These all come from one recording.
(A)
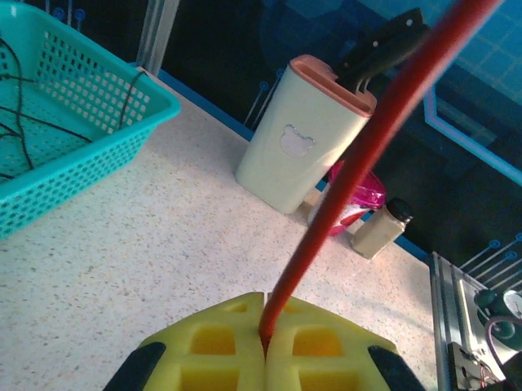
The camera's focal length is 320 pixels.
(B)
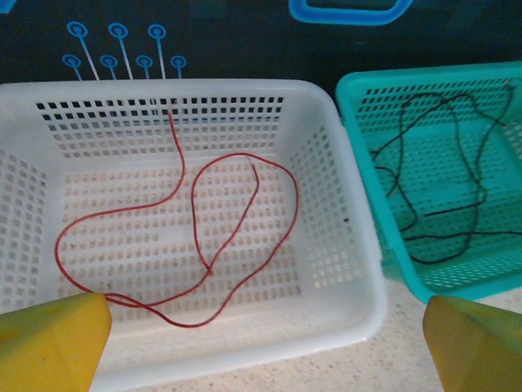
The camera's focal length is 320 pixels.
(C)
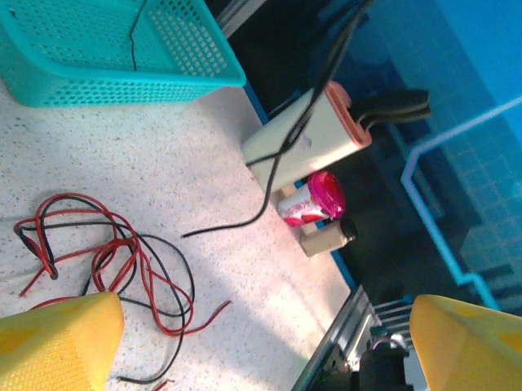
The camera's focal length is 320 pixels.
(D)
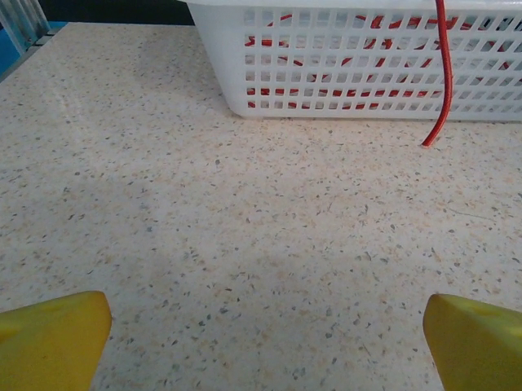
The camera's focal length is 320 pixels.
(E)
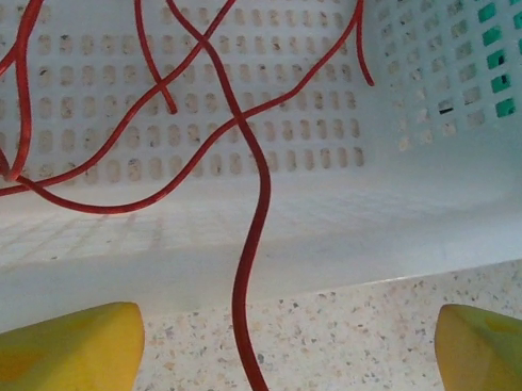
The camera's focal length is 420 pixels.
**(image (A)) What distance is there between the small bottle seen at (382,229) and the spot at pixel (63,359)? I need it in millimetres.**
approx. 432 millimeters

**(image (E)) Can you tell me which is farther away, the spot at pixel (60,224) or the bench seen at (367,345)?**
the bench seen at (367,345)

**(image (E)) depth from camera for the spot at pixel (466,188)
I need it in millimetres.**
approx. 163 millimeters

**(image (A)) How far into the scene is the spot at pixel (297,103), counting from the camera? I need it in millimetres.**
approx. 418 millimeters

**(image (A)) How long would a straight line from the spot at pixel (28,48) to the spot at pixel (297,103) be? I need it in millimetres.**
approx. 368 millimeters

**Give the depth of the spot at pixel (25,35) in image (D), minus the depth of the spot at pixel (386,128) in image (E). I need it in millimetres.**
194 millimeters

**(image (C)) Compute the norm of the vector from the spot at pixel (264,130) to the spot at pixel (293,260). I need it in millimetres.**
approx. 253 millimeters

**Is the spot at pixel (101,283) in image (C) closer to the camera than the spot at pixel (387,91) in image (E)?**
no

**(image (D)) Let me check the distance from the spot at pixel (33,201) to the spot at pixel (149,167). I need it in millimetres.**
approx. 76 millimeters

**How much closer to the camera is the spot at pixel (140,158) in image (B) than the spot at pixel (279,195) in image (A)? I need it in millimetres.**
120 millimeters

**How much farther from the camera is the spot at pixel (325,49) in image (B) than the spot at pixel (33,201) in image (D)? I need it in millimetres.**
165 millimeters

